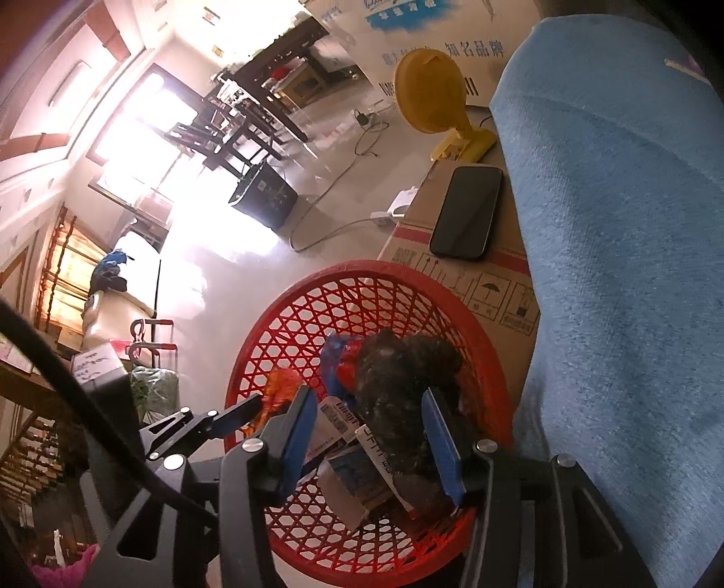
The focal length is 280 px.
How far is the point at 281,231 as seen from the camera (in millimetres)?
1345

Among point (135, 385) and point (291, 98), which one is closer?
point (135, 385)

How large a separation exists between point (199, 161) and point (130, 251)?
72.31 inches

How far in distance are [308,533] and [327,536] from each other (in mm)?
17

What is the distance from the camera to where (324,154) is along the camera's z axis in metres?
1.445

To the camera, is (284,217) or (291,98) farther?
(291,98)

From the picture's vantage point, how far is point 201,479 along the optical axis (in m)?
0.061

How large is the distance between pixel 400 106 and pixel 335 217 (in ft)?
1.911

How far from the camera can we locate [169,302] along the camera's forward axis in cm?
224.7

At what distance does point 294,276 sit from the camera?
1138 millimetres

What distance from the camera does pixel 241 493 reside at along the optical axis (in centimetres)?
5.4

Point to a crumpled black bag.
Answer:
[398,370]

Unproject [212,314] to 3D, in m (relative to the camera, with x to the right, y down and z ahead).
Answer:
(-0.945, -0.023, 1.539)

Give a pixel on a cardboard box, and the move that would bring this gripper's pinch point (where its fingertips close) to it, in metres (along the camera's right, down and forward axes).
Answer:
(497, 289), offset (0.120, -0.062, 0.105)

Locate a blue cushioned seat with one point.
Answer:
(610, 271)

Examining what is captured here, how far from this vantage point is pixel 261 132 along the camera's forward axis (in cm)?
192.5

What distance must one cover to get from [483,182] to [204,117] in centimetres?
427.8

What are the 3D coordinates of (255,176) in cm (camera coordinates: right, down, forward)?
(-53.7, -68.7, 115.4)

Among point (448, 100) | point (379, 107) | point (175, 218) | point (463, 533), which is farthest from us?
point (175, 218)

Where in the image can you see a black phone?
(466, 212)

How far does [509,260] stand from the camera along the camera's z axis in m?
0.236
